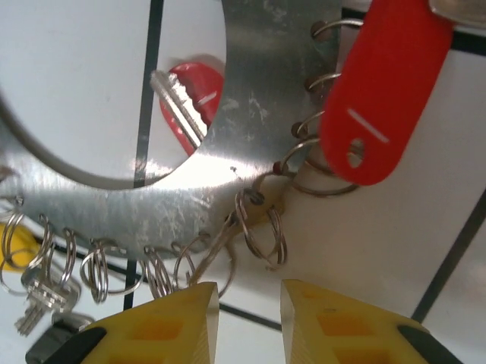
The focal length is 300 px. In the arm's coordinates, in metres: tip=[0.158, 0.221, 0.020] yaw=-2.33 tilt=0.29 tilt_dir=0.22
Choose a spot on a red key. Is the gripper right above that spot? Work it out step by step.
Red key: pixel (377, 101)
Going straight down, the gripper lands at: (256, 276)
Offset right in the picture ≈ 0.030 m
Offset up in the picture ≈ 0.057 m
Picture right, in the arm's axes = (cos(yaw), sin(yaw)) = (cos(-2.33), sin(-2.33)) = (-0.688, -0.725)
Picture up, in the arm's axes = (-sin(yaw), cos(yaw)) = (0.725, -0.688)
Move = offset right * picture right + offset up * picture up = 0.030 * (-0.688, -0.725) + 0.057 * (0.725, -0.688) = (0.021, -0.061) m
Target = tip + move = (0.158, 0.221) + (0.021, -0.061) = (0.179, 0.160) m
Length of the move = sqrt(0.021^2 + (-0.061)^2) = 0.065 m
Lined up (within 0.02 m)? 0.065 >= 0.02, so no
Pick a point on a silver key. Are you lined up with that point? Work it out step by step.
Silver key: pixel (46, 297)
Going straight down, the gripper lands at: (256, 276)
Offset right in the picture ≈ -0.095 m
Offset up in the picture ≈ -0.024 m
Picture right, in the arm's axes = (cos(yaw), sin(yaw)) = (cos(-2.33), sin(-2.33)) = (-0.688, -0.725)
Picture up, in the arm's axes = (-sin(yaw), cos(yaw)) = (0.725, -0.688)
Move = offset right * picture right + offset up * picture up = -0.095 * (-0.688, -0.725) + (-0.024) * (0.725, -0.688) = (0.048, 0.085) m
Target = tip + move = (0.158, 0.221) + (0.048, 0.085) = (0.206, 0.306) m
Length of the move = sqrt(0.048^2 + 0.085^2) = 0.098 m
Lined up (within 0.02 m)? 0.098 >= 0.02, so no
